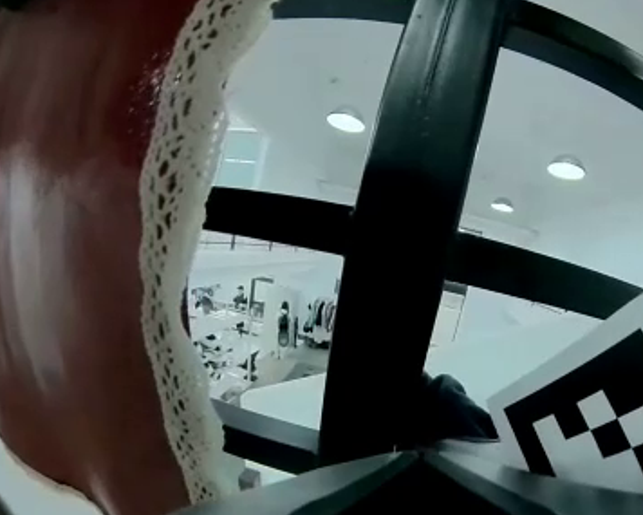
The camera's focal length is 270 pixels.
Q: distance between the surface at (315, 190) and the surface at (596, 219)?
approx. 6.64 m
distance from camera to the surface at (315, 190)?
approx. 7.80 m
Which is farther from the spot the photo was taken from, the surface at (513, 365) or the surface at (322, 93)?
the surface at (322, 93)
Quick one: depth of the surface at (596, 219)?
approx. 3.22 m
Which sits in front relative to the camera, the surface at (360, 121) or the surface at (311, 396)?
the surface at (311, 396)
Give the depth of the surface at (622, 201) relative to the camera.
approx. 2.57 m
